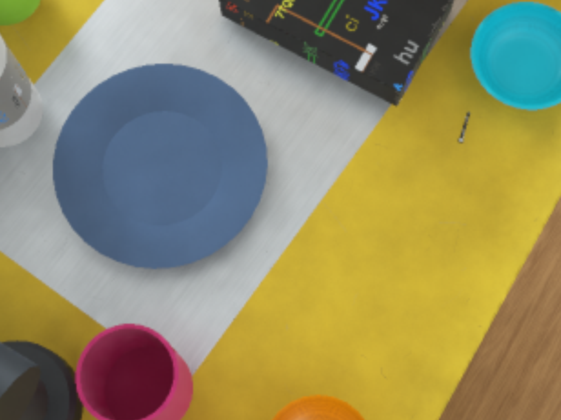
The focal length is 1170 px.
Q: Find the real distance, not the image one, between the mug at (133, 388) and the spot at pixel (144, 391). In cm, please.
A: ~0.9cm
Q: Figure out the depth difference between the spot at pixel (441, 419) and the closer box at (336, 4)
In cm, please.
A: ~77.7cm
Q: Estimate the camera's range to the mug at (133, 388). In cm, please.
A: ~88.3cm
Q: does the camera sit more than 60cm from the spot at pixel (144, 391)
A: Yep
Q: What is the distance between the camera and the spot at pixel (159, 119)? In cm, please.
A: ~93.4cm
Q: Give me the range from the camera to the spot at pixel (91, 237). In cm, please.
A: ~90.1cm
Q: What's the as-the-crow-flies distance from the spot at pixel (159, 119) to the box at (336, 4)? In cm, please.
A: ~16.8cm
